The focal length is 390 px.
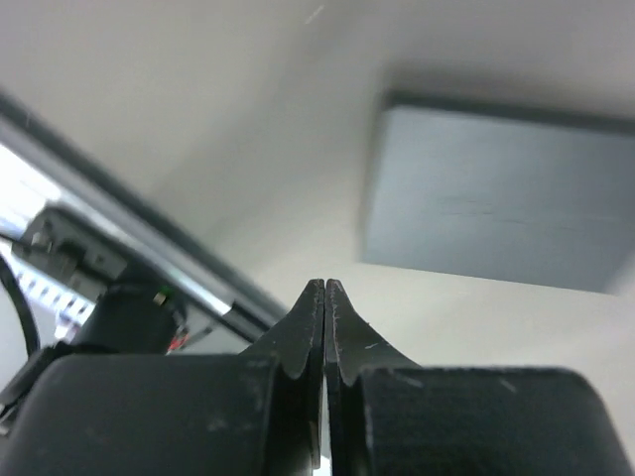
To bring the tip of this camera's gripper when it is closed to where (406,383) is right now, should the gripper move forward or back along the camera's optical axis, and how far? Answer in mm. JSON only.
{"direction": "back", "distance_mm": 117}

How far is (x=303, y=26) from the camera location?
18.5 centimetres

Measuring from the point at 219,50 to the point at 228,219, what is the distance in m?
0.108

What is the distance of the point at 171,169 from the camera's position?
0.243 m

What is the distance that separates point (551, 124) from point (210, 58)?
0.172 meters

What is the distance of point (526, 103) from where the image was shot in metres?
0.197

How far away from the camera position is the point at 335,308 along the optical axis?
11.2 cm

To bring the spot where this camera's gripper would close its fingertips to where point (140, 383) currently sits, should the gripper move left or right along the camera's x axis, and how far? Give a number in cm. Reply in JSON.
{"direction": "left", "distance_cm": 1.6}

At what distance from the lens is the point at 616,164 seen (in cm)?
19.1

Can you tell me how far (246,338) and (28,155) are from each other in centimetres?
20.7

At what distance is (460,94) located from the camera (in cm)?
19.8

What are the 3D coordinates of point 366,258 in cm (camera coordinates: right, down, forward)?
(2.7, 1.2, 24.1)

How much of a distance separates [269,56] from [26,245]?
0.233m

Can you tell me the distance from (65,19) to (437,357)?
1.138 feet

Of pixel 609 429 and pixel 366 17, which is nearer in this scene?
pixel 609 429

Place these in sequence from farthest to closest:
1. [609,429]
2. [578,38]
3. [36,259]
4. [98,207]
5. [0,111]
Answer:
[36,259] > [98,207] > [0,111] > [578,38] > [609,429]

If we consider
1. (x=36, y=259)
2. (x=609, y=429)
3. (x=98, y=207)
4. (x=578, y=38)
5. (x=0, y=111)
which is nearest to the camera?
(x=609, y=429)

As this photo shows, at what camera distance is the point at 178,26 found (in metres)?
0.190

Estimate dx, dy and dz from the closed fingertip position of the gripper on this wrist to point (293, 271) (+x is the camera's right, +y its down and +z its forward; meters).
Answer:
(-0.023, 0.005, 0.139)

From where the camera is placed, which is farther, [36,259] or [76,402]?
[36,259]

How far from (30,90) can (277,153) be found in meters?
0.145

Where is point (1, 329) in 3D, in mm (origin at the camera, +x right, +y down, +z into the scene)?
(-315, 89, 376)

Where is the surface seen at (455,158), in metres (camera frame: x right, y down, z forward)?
(0.067, -0.040, 0.194)

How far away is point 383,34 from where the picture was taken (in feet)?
0.602

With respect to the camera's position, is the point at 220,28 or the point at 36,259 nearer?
the point at 220,28

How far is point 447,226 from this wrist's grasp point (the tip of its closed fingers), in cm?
10.4

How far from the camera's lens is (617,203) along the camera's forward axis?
20.4 cm
